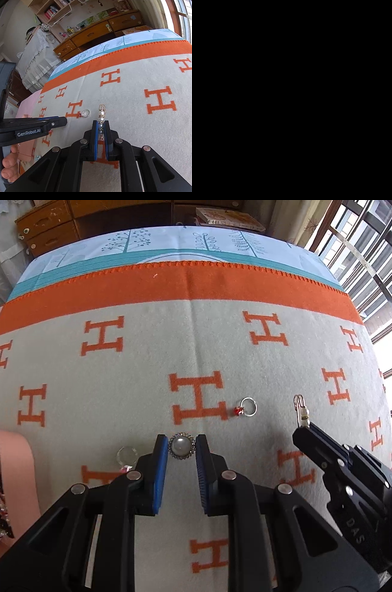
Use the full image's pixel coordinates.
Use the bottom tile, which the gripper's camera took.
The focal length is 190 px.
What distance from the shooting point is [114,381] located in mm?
158

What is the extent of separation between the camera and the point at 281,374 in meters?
0.179

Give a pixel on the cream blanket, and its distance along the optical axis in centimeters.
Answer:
(127, 396), 15.6 centimeters

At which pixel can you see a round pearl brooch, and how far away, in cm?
(181, 445), 12.1 cm

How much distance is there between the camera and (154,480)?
7.5cm

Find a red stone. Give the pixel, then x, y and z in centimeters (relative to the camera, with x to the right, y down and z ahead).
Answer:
(248, 407), at (4.8, 1.0, 16.6)

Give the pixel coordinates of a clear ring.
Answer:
[127, 455]

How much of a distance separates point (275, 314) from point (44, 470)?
1.029ft

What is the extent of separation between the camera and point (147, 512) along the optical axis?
0.216ft

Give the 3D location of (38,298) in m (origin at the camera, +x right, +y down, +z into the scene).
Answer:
(-0.236, -0.148, 0.174)

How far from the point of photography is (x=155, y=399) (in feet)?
0.520

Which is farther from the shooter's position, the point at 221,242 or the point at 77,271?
the point at 221,242

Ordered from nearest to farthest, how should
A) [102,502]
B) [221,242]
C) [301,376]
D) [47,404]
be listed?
[102,502], [47,404], [301,376], [221,242]

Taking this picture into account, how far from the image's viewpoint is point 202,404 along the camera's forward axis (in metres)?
0.162

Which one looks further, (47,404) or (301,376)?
(301,376)

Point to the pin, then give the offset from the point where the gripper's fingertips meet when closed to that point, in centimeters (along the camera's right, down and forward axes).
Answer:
[304, 416], offset (10.4, -1.3, 1.0)

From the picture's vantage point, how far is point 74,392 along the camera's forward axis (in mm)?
151

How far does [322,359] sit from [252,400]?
0.400 feet

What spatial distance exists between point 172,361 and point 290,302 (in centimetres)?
19.1

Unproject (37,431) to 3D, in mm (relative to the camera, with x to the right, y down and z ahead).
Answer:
(-159, 38, 135)

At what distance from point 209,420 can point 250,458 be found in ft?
0.168

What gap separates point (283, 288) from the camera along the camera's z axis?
0.219m
